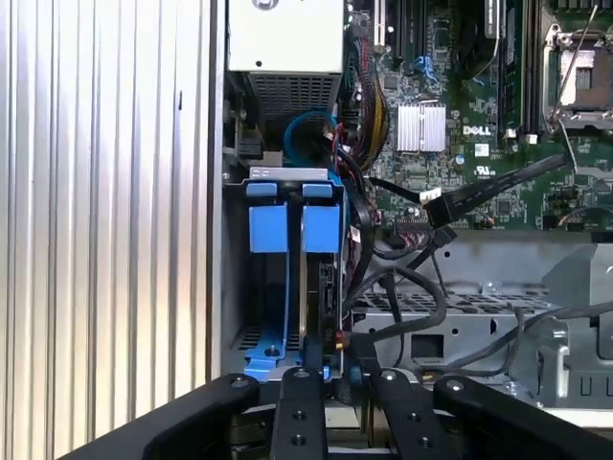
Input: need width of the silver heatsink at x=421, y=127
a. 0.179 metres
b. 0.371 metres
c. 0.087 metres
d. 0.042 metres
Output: d.
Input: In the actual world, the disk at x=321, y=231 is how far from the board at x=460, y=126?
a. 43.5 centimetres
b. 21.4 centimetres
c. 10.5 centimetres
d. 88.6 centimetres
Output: b.
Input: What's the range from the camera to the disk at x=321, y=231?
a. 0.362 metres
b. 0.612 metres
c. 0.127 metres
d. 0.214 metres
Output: d.
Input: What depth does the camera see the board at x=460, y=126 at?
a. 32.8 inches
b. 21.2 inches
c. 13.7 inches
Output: c.
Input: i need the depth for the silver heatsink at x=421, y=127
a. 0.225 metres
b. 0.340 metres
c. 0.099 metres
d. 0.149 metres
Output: b.
